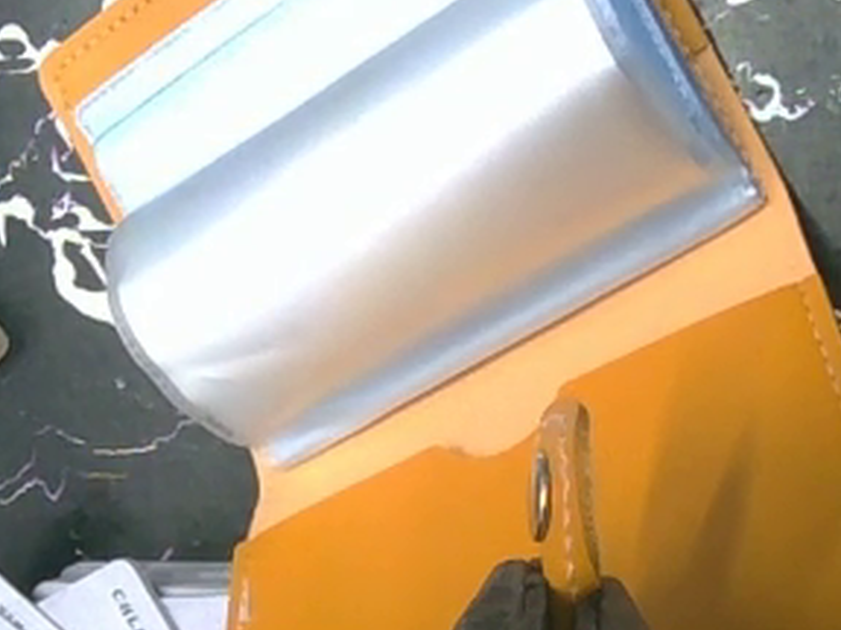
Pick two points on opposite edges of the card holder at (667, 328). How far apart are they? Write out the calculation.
Physical span: about 9.7 cm
Opposite edges: (204, 416), (786, 195)
Apparent span = sqrt((786 - 204)^2 + (416 - 195)^2) = 623 px
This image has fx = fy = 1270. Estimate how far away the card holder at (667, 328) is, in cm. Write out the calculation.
Depth = focal length * physical span / apparent span = 1270 * 9.7 / 623 = 19.8 cm
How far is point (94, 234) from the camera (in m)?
0.23
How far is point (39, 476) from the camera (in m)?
0.24
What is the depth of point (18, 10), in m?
0.22
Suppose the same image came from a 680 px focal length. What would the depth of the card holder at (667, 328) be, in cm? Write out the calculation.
Depth = focal length * physical span / apparent span = 680 * 9.7 / 623 = 10.6 cm
